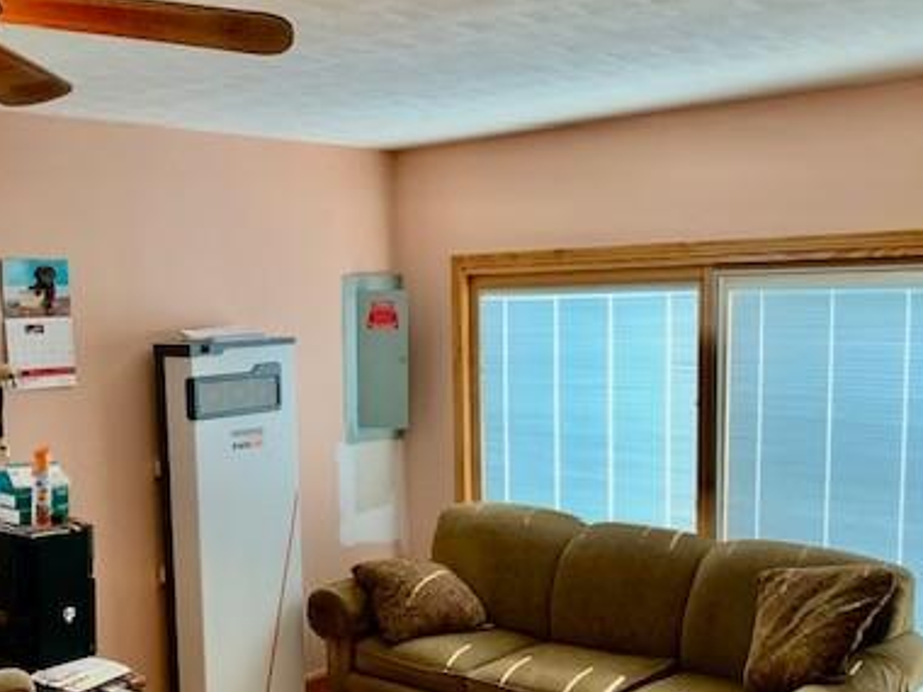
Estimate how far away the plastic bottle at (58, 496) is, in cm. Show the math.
Edge pixels: (58, 464), (61, 523)
Real size ≈ 18.7 cm
Size in the image = sqrt((61 - 58)^2 + (523 - 464)^2) = 59 px
Focal length ≈ 1130 px
Distance = focal length * real size / size in the image = 1130 * 18.7 / 59 = 358.2 cm
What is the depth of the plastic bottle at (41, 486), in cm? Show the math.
Edge pixels: (41, 445), (41, 527)
Real size ≈ 25.6 cm
Size in the image = 527 - 445 = 82 px
Distance = focal length * real size / size in the image = 1130 * 25.6 / 82 = 352.8 cm
